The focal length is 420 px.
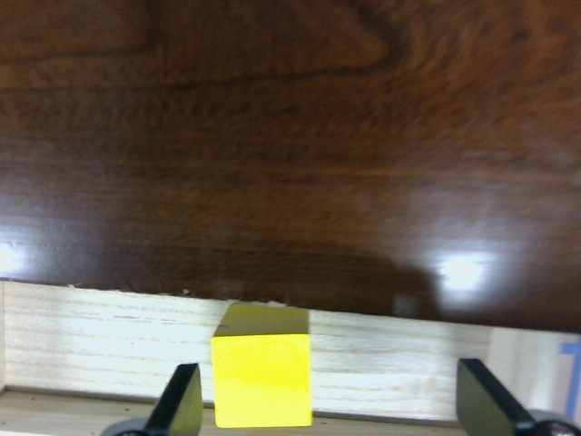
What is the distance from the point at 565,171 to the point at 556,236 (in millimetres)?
25

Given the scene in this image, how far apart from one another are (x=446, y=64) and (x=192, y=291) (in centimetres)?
13.0

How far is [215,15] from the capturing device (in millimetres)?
156

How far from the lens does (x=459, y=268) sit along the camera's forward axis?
0.541 ft

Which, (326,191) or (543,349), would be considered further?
(543,349)

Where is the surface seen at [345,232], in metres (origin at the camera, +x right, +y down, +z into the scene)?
(0.020, 0.005, 0.164)

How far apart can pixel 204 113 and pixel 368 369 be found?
18.7 cm

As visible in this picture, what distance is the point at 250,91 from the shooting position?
0.159 m

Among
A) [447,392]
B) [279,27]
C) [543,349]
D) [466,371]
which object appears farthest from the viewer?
[447,392]

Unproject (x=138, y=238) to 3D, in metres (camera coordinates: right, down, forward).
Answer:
(-0.061, 0.007, 0.166)

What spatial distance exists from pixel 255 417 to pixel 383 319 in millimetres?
95

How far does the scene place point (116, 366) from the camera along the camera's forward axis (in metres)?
0.266

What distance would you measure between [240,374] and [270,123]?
127mm

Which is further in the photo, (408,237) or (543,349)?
(543,349)

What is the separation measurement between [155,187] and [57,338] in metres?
0.164

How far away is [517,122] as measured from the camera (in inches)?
6.25

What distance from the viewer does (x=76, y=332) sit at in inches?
10.39

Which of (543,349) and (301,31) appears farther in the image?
(543,349)

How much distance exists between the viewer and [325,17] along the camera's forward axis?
156 millimetres

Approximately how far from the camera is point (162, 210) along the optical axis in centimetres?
16.4

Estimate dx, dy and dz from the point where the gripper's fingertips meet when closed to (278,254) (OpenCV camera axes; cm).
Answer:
(-1.8, -4.4, 0.5)

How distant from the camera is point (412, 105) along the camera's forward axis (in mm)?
159

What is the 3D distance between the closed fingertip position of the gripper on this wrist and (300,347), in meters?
0.051

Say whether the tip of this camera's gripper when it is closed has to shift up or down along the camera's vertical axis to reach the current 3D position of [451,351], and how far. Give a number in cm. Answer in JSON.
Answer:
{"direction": "down", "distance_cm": 2.4}

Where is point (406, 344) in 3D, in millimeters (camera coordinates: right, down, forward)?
(70, 77, 260)

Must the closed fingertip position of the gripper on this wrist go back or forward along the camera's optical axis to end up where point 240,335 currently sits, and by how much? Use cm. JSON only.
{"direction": "forward", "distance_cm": 5.1}

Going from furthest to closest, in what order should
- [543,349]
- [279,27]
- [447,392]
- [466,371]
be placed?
[447,392], [543,349], [279,27], [466,371]
